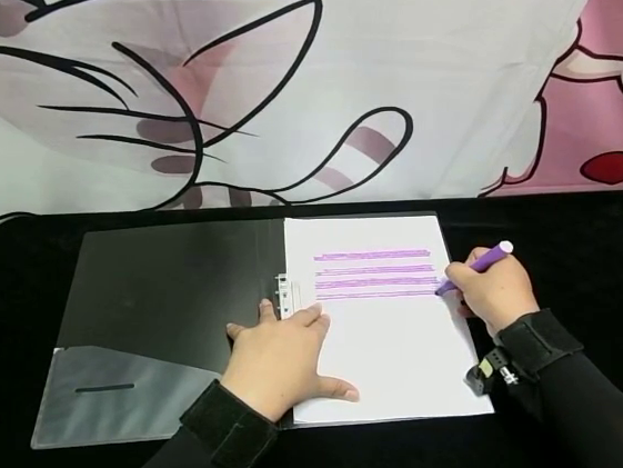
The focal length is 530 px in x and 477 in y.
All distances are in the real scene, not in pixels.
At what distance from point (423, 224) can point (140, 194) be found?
0.390 meters

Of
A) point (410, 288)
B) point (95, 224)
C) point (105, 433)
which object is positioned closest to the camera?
point (105, 433)

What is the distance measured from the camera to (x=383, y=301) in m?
0.645

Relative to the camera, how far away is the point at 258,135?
63.2 cm

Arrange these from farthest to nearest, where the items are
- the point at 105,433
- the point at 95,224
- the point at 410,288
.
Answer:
the point at 95,224
the point at 410,288
the point at 105,433

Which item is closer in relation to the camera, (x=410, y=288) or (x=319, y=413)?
(x=319, y=413)

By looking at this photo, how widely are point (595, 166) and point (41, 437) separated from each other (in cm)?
76.2

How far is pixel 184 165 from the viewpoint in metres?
0.670

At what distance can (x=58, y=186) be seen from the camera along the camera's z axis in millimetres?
694

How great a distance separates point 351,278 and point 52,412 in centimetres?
37.1

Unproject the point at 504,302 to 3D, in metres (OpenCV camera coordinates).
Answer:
(0.194, 0.077, 0.536)

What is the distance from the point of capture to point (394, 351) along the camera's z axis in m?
0.595

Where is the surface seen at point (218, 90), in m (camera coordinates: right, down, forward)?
(-0.099, -0.171, 0.567)

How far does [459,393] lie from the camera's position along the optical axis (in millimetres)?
562

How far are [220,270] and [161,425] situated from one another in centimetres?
21.1

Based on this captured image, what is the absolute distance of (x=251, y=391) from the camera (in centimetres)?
46.6

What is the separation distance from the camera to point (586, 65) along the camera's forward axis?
0.576 metres

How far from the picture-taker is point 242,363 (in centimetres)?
49.4

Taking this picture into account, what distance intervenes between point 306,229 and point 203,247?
0.455 feet

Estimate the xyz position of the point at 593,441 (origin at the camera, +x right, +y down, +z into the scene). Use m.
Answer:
(0.233, 0.190, 0.441)

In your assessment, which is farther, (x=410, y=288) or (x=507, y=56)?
(x=410, y=288)

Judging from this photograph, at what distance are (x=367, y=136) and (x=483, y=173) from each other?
0.624ft

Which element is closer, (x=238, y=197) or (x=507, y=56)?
(x=507, y=56)
